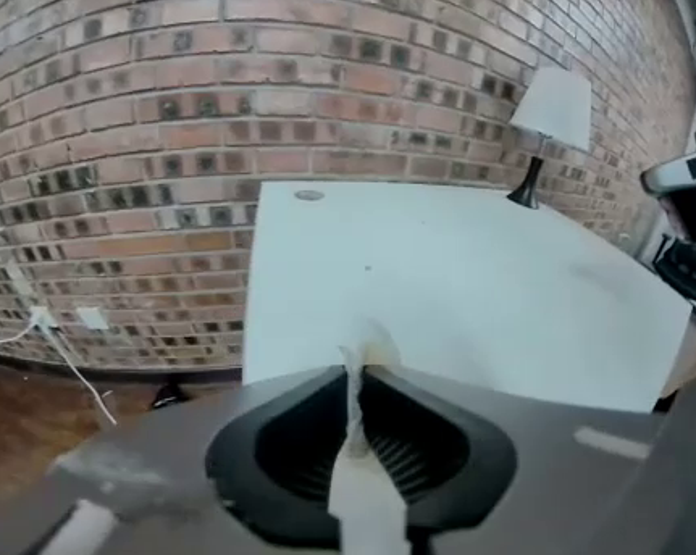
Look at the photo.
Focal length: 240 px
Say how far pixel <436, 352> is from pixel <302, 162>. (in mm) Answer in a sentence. Pixel <302, 162> lies at a distance from pixel <436, 352> of about 460 mm.
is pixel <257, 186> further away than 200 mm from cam yes
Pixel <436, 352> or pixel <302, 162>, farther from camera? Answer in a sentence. Between pixel <436, 352> and pixel <302, 162>, the greater distance from the camera belongs to pixel <302, 162>.
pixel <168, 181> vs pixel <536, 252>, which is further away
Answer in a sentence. When pixel <168, 181> and pixel <536, 252> are compared by camera distance, the farther is pixel <168, 181>.
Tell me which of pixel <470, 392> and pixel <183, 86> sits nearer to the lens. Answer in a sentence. Looking at pixel <470, 392> and pixel <183, 86>, what sits nearer the lens is pixel <470, 392>.
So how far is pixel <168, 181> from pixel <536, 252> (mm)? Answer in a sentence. The distance of pixel <168, 181> from pixel <536, 252> is about 732 mm.
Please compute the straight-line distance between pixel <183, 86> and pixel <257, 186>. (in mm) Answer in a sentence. A straight line from pixel <183, 86> to pixel <257, 186> would be 257 mm long.
